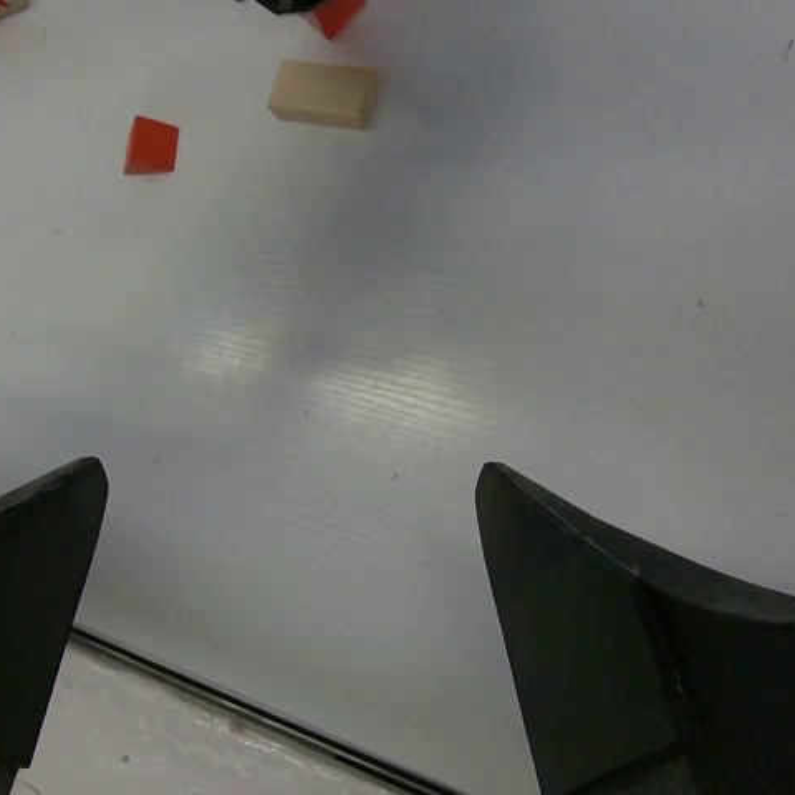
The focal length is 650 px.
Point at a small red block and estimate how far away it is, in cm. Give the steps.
Location: (153, 139)
Edges: (148, 172), (156, 121)
Size in pixels = sqrt((156 - 148)^2 + (172 - 121)^2) = 52 px
True size ≈ 3.2 cm
Depth = focal length * true size / size in pixels = 650 * 3.2 / 52 = 40.0 cm
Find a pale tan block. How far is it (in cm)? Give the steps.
Location: (333, 95)
Edges: (320, 122), (327, 65)
Size in pixels = sqrt((327 - 320)^2 + (122 - 65)^2) = 57 px
True size ≈ 3.1 cm
Depth = focal length * true size / size in pixels = 650 * 3.1 / 57 = 35.4 cm
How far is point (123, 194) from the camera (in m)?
0.419
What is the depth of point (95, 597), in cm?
39.0
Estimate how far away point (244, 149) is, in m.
0.389
